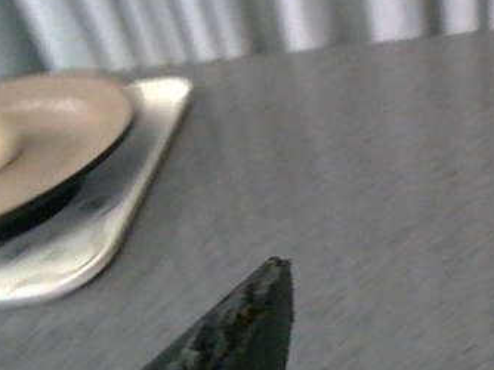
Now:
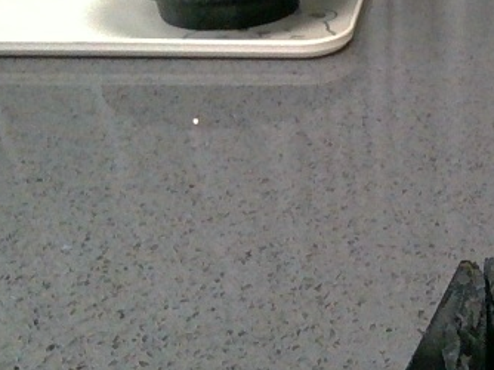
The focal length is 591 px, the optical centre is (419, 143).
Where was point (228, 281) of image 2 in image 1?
out of view
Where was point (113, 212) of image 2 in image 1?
out of view
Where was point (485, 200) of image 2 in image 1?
out of view
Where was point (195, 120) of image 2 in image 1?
out of view
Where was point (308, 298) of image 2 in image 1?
out of view
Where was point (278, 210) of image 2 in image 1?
out of view
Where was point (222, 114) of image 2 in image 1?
out of view
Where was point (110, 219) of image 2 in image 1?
out of view
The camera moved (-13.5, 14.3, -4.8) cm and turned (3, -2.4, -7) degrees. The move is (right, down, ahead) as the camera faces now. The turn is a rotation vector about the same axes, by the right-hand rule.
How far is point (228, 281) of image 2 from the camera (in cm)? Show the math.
Match in image 1: out of view, so can't triangulate
Estimated depth ~ 21.5 cm
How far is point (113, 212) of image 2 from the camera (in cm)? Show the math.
Match in image 1: out of view, so can't triangulate
Estimated depth ~ 25.2 cm
